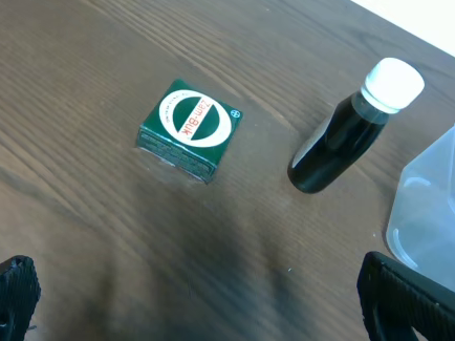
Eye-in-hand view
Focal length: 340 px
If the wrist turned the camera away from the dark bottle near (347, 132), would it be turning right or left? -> Left
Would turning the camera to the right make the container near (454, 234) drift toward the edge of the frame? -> No
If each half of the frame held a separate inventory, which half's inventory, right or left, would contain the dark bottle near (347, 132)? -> Right
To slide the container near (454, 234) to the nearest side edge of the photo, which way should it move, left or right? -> Right
